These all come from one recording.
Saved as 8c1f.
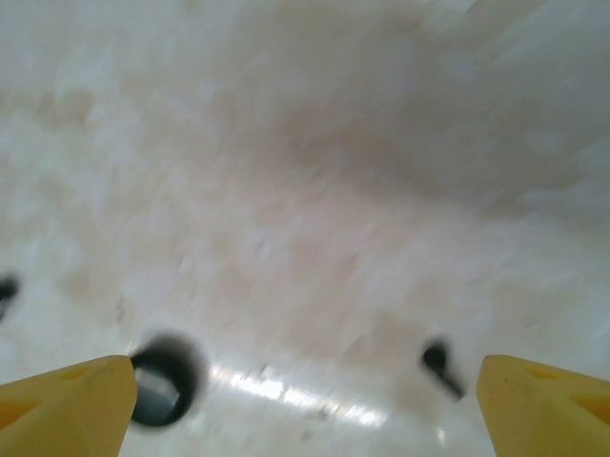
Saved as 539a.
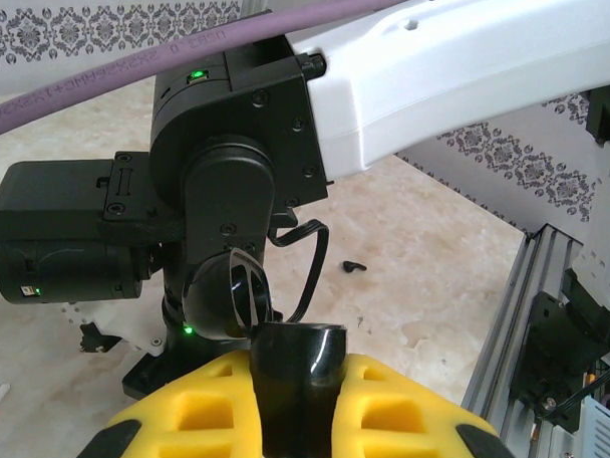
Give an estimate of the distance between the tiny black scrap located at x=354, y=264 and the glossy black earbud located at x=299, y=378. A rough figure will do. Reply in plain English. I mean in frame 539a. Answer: Roughly 42 cm in a straight line.
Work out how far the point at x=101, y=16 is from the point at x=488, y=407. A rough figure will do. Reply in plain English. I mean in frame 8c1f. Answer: Roughly 29 cm.
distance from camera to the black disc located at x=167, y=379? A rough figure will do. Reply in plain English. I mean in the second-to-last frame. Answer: Its depth is about 23 cm.
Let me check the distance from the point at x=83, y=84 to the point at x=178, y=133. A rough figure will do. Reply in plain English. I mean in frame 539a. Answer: approx 3 cm
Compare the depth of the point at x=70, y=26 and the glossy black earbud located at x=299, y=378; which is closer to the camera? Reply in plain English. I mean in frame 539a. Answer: The glossy black earbud located at x=299, y=378 is nearer.
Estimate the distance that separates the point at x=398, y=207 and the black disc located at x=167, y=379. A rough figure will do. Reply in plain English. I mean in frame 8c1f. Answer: Looks like 17 cm.
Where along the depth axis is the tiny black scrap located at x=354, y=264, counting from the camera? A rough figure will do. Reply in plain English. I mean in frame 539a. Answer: 49 cm or so.
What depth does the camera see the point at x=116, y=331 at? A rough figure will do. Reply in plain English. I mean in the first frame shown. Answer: It's about 24 cm away.
